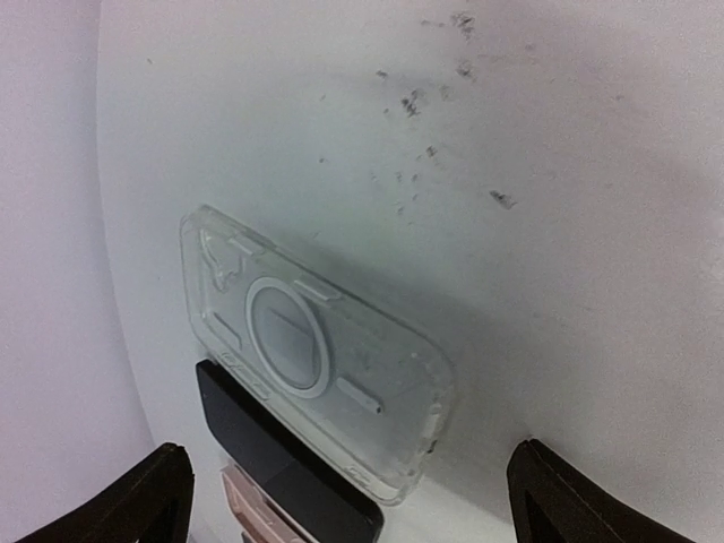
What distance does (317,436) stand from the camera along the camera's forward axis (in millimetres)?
165

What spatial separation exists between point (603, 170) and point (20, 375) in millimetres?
612

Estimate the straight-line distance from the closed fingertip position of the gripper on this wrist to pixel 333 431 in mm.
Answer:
64

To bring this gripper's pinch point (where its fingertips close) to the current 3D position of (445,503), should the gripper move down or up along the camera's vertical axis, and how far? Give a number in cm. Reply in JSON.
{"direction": "down", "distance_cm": 3.0}

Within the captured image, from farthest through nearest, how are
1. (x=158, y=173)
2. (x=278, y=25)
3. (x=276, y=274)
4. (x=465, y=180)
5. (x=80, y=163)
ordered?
(x=80, y=163), (x=158, y=173), (x=276, y=274), (x=278, y=25), (x=465, y=180)

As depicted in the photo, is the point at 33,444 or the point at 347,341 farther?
the point at 33,444

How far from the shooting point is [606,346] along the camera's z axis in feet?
0.24

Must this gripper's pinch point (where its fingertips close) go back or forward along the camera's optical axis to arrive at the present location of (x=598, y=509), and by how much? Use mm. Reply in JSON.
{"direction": "back", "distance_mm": 36}

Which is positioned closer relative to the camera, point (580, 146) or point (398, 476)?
point (580, 146)

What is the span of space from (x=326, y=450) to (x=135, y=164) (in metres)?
0.24

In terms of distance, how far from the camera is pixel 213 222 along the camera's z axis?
0.599 ft

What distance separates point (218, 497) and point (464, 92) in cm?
41.3

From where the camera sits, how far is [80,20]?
29.8 centimetres

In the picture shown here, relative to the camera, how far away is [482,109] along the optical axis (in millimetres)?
81

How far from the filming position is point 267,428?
0.19 m

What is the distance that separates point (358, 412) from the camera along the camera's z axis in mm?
140

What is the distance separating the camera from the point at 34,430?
0.41 meters

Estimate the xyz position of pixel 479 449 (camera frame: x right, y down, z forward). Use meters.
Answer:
(0.038, 0.053, 0.105)

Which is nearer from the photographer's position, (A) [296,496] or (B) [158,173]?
(A) [296,496]

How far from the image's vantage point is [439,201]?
9.6cm

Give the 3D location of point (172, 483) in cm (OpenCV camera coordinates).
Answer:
(-4.8, 5.7, 8.6)

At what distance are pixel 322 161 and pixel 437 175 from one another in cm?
4.2

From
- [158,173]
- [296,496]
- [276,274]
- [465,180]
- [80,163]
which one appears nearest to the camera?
[465,180]

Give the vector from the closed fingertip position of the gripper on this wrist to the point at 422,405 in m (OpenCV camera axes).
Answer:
(0.022, -0.010, 0.023)

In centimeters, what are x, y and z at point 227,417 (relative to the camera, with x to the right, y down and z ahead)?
(-7.6, 8.8, 21.5)

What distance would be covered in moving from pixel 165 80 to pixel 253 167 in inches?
4.36
